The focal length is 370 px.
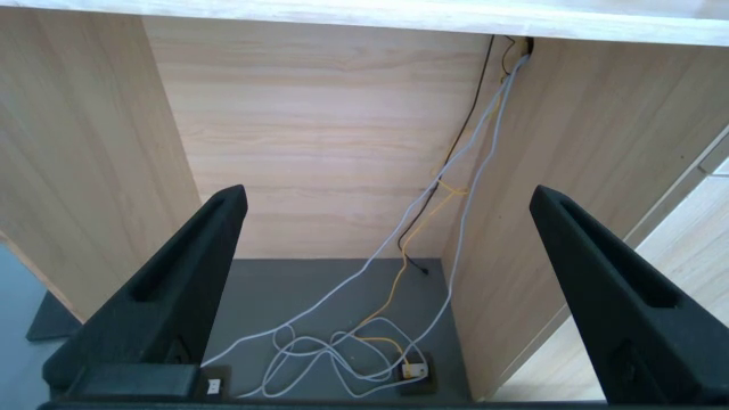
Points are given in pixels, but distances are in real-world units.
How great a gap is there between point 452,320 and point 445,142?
20.33 inches

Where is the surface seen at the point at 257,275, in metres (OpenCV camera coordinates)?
(-0.317, 0.169, 1.178)

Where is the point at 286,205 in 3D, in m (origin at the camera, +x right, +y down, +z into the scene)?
(-0.209, -0.037, 1.060)

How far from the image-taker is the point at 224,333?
3.478ft

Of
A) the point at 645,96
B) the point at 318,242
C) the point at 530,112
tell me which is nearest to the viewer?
the point at 645,96

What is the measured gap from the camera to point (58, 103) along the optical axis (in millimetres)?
502

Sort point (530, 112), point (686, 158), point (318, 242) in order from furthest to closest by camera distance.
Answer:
point (318, 242), point (530, 112), point (686, 158)

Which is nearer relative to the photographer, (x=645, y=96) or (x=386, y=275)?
(x=645, y=96)

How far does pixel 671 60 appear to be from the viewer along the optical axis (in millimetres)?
447

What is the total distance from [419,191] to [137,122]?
66.5 cm

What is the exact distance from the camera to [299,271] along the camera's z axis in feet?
3.919

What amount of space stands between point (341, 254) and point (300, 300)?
19.0 cm

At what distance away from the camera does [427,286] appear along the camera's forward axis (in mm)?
1186

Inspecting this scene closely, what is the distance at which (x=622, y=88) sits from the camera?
1.698 ft

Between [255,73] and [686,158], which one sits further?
[255,73]

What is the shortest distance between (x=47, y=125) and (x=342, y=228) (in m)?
0.746

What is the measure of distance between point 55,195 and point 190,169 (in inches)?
18.34

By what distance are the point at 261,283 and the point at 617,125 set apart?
961 mm

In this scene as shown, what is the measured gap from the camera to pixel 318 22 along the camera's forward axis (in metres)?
0.252

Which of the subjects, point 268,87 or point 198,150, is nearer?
point 268,87

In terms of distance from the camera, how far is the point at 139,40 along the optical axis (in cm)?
70.4

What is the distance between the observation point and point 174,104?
0.823 meters

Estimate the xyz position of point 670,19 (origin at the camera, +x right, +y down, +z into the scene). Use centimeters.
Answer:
(20.5, -13.5, 26.1)
